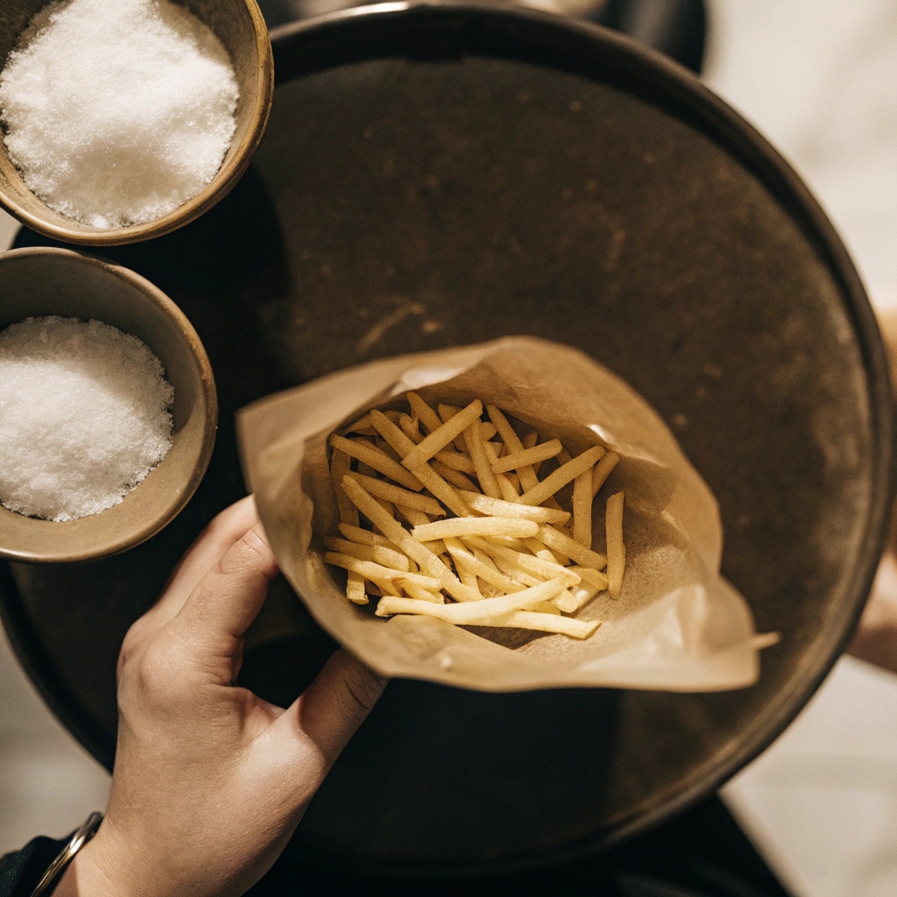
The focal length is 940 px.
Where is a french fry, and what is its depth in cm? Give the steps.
Location: (472, 607)
Opposite edges: (377, 614), (561, 591)
Span in pixels = √((561 - 377)² + (614 - 591)²) = 185 px
True span ≈ 7.3 cm
Depth = focal length · true span / span in pixels = 940 · 7.3 / 185 = 37.1 cm
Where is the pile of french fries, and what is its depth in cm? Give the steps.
Location: (472, 521)
Opposite edges: (332, 476), (623, 569)
Span in pixels = √((623 - 332)² + (569 - 476)²) = 305 px
True span ≈ 12.8 cm
Depth = focal length · true span / span in pixels = 940 · 12.8 / 305 = 39.4 cm
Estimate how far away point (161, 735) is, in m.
0.40
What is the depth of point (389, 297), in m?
0.46
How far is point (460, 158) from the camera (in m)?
0.45
